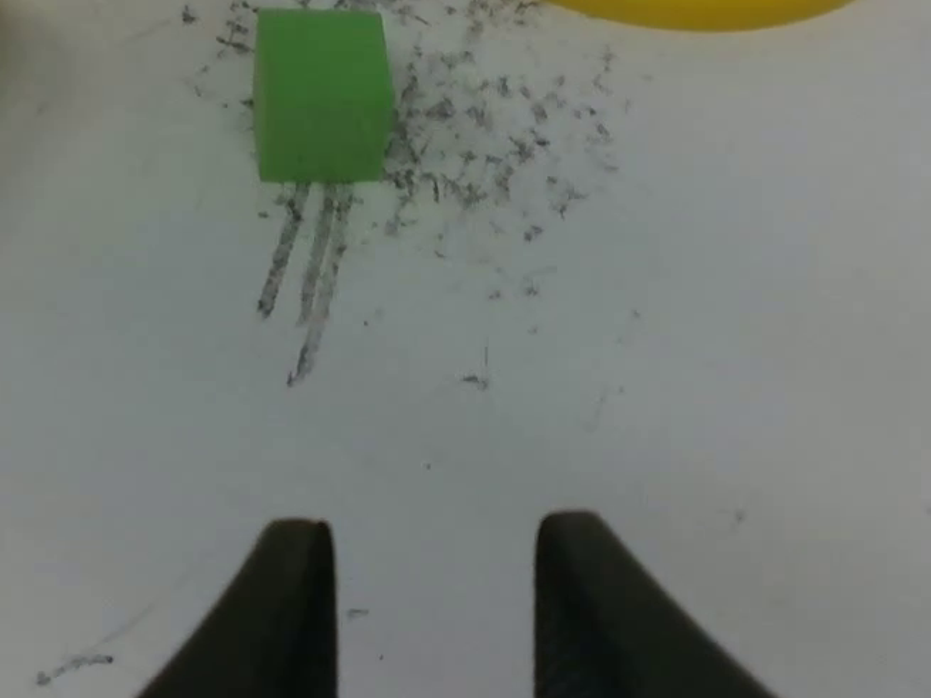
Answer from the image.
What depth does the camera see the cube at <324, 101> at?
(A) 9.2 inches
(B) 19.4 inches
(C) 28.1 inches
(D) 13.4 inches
(D)
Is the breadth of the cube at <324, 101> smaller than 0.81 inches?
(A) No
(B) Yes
(A)
